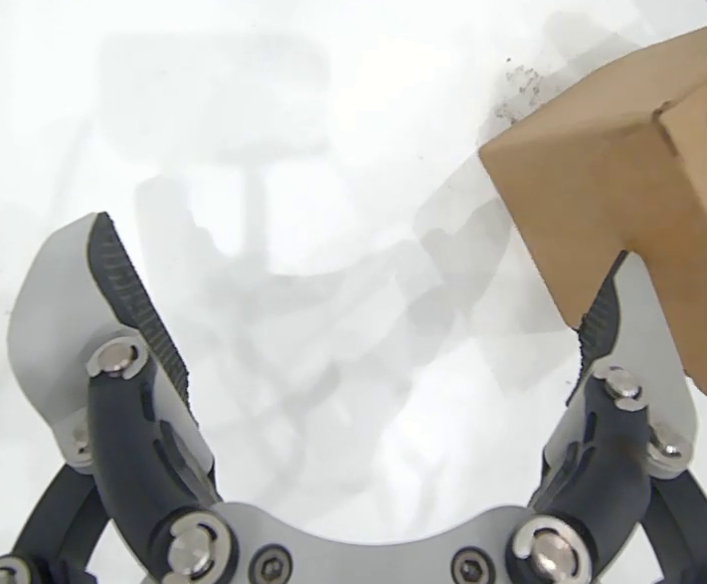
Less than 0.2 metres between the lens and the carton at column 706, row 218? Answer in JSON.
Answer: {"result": true}
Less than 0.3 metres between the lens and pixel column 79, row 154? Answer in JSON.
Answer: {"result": true}
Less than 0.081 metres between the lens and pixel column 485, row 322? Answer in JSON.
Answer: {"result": false}
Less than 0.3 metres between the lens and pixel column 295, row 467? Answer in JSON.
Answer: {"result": true}
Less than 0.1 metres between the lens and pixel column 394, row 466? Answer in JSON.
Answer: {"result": false}
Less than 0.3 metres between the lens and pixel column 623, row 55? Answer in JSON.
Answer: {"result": true}
